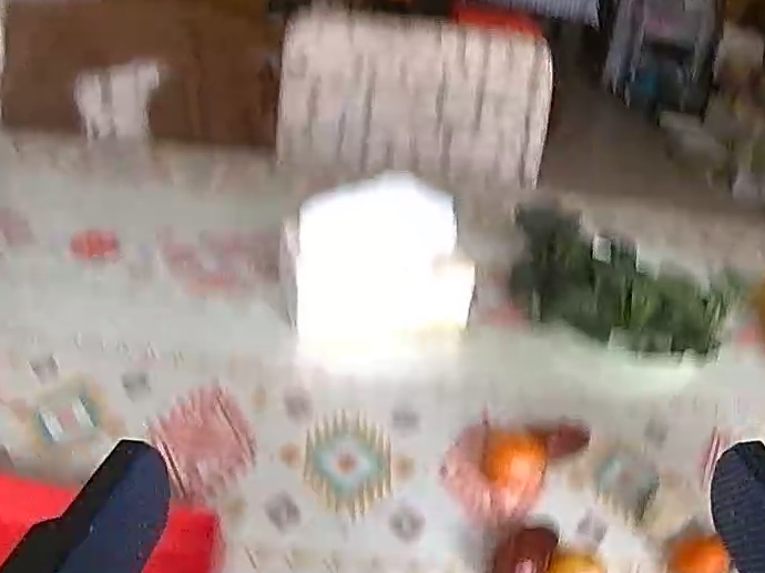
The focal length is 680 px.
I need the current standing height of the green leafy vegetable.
61 mm.

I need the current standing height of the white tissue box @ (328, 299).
53 mm.

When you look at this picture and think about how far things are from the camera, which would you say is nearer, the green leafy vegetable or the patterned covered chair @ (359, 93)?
The green leafy vegetable.

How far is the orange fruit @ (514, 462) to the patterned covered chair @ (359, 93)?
702 mm.

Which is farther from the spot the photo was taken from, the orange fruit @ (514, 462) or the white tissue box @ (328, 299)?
The white tissue box.

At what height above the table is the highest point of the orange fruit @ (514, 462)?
30 mm.

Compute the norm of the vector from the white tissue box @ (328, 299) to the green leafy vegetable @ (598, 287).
215 mm.

